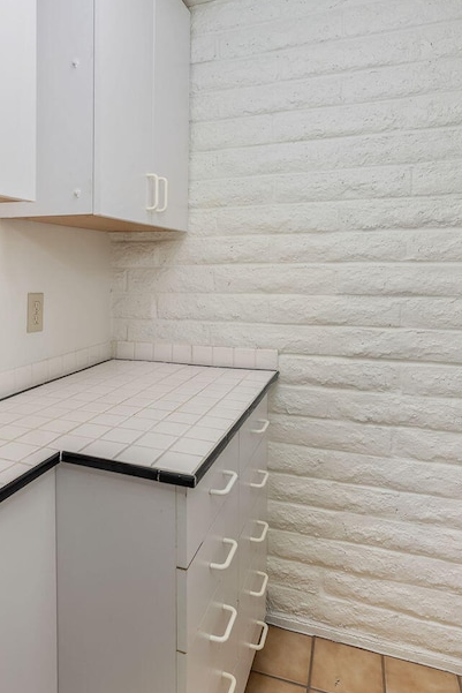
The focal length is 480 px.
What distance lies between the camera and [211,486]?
1.12m

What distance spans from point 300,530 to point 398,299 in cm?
93

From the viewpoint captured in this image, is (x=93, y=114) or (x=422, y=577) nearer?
(x=93, y=114)

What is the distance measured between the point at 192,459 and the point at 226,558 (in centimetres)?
40

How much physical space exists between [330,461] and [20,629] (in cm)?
116

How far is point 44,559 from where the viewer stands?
1076 millimetres

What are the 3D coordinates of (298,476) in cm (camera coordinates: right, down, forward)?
(24, 46, 191)

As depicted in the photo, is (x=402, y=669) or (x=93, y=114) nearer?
(x=93, y=114)

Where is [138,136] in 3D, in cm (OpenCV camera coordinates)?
(-29, -67, 141)

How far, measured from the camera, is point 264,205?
5.87ft

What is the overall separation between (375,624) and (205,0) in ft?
7.84

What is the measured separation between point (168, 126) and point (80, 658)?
1.56 metres

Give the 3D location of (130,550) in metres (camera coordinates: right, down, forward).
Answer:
(-0.21, 0.41, 1.05)

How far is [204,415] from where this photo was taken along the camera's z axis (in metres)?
1.30

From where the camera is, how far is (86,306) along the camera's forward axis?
6.06ft

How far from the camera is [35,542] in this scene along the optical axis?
1038 mm

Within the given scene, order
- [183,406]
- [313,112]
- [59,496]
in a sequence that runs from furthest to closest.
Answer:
[313,112]
[183,406]
[59,496]

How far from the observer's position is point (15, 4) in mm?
846

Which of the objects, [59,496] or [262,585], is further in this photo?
[262,585]

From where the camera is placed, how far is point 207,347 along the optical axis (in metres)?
1.94

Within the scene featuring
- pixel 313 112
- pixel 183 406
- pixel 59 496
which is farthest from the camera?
pixel 313 112

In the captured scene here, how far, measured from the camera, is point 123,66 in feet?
4.23

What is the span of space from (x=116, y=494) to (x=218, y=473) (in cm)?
25
